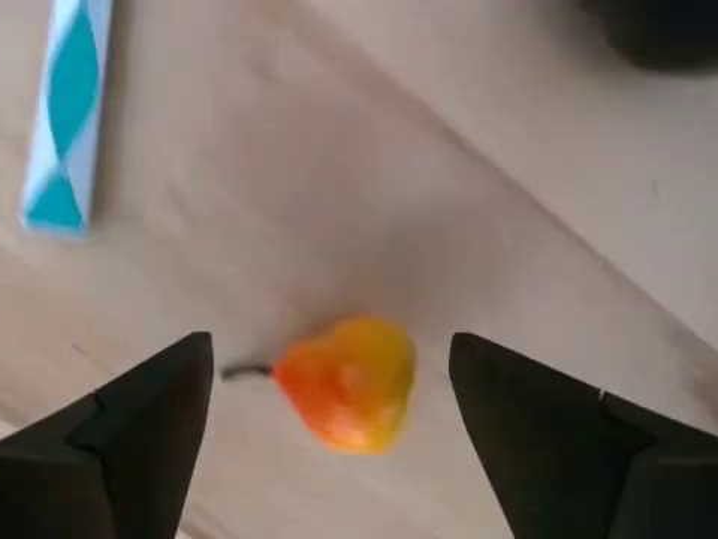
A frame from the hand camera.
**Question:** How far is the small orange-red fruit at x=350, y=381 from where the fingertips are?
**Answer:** 6 mm.

